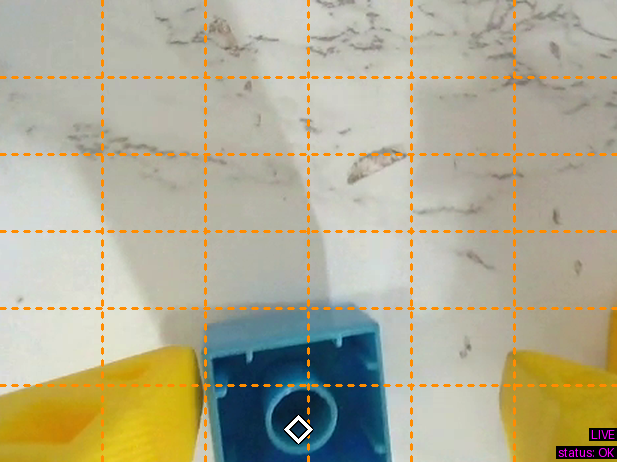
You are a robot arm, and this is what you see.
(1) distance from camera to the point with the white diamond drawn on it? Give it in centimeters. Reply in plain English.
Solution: It's roughly 9.7 cm from the lens.
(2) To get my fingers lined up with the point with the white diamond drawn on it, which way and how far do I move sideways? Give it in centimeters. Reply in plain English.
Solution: Should be 1.0 cm to the left.
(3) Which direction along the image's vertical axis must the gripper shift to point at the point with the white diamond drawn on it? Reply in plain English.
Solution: Down, in its own frame.
